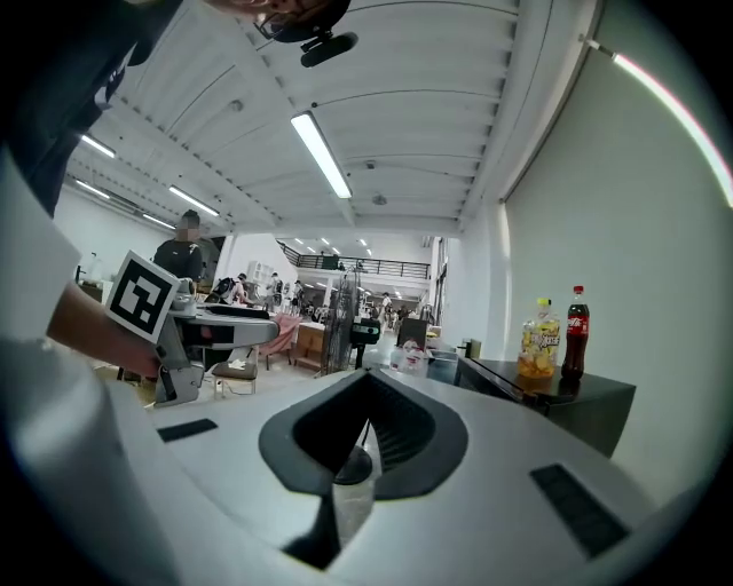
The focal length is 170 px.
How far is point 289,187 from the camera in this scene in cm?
249.2

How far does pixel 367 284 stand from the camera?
5.045 m

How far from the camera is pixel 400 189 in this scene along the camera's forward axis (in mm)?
2308

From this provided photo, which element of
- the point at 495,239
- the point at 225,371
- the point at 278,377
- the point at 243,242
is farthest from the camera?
the point at 243,242

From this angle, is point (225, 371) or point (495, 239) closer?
point (225, 371)

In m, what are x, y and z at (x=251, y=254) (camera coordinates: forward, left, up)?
(4.207, 3.271, 0.862)

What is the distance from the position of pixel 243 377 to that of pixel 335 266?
3657 mm

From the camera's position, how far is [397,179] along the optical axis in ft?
6.904

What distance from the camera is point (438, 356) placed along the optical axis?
5.759 feet

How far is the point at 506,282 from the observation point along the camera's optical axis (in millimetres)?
1493

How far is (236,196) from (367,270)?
3673mm

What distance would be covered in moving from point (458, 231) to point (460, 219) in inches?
10.76

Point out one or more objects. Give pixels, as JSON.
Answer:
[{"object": "fridge", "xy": [561, 401]}]

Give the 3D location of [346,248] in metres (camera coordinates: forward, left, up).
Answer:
(4.761, 0.664, 1.035)

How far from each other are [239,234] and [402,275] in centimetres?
453.3

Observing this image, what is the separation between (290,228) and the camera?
137.63 inches

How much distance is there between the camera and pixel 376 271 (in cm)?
506.4

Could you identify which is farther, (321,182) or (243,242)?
(243,242)
